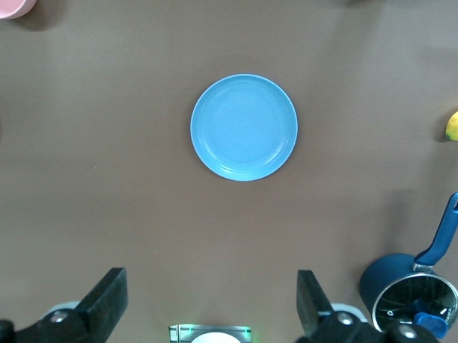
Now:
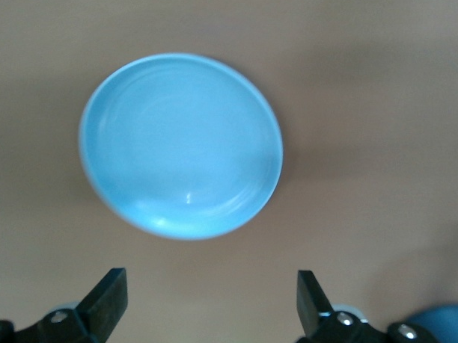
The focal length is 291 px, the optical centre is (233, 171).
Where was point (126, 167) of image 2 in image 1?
[209, 134]
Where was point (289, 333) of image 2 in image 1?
[290, 272]
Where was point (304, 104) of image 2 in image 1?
[310, 107]
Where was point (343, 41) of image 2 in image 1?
[330, 78]
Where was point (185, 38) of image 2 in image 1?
[255, 68]
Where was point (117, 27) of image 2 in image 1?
[223, 60]
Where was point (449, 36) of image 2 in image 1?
[380, 81]
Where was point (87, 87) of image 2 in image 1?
[199, 87]
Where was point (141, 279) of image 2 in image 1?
[198, 215]
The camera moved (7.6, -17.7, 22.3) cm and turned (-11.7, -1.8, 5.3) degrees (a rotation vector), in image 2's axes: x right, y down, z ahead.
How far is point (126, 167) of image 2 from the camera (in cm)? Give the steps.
In image 1: (209, 134)
Lens distortion: small
Corrected for the turn = (209, 134) rotated by (11.7, 1.8, -5.3) degrees = (211, 73)
Disparity in y = 73 - 167 = -94 px
Pixels from centre = 73 - 171 = -98 px
Depth = (focal length * move down - pixels from centre * move ahead) / disparity = (291 * (-17.7) - (-98) * 22.3) / (-94) = (-5150.7 - (-2185.4)) / (-94) = -2965.3 / (-94) = 31.5 cm
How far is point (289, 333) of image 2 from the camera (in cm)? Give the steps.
In image 1: (290, 272)
Lens distortion: small
Corrected for the turn = (290, 272) rotated by (11.7, 1.8, -5.3) degrees = (303, 204)
Disparity in y = 204 - 333 = -129 px
Pixels from centre = 204 - 171 = 33 px
Depth = (focal length * move down - pixels from centre * move ahead) / disparity = (291 * (-17.7) - 33 * 22.3) / (-129) = (-5150.7 - 735.9) / (-129) = -5886.6 / (-129) = 45.6 cm
